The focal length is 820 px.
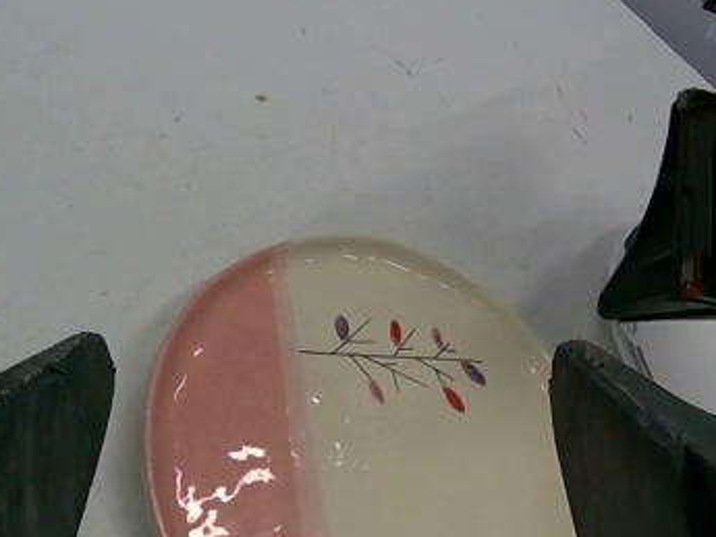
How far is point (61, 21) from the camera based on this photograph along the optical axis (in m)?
0.447

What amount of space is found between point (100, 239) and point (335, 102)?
0.178 meters

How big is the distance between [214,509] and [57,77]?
24.6cm

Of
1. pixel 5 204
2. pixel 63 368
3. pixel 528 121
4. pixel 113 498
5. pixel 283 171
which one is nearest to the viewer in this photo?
pixel 63 368

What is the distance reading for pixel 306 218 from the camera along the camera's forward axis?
1.420 feet

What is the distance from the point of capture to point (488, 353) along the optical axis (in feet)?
1.313

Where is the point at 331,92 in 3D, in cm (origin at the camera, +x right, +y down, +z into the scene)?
(-1.7, -10.7, 49.7)

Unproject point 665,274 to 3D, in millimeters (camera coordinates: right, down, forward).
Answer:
(149, 3, 396)

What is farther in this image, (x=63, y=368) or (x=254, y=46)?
(x=254, y=46)

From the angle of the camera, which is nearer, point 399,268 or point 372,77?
point 399,268

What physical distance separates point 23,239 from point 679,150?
0.302 meters

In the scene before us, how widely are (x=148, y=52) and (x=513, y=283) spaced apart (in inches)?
9.62

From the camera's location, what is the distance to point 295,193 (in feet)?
1.443

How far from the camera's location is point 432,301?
404 millimetres

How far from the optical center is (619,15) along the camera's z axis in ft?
2.255

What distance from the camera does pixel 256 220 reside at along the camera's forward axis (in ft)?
1.376

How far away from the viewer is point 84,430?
0.451 ft

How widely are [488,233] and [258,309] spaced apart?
172 millimetres

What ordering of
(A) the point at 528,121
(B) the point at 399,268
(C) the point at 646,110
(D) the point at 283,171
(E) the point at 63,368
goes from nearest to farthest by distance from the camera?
(E) the point at 63,368 < (B) the point at 399,268 < (D) the point at 283,171 < (A) the point at 528,121 < (C) the point at 646,110

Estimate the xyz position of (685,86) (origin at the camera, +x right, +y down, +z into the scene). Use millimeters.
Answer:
(268, -149, 663)

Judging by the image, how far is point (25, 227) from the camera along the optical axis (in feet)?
1.209

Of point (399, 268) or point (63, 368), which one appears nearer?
point (63, 368)

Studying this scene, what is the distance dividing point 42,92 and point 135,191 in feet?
0.245
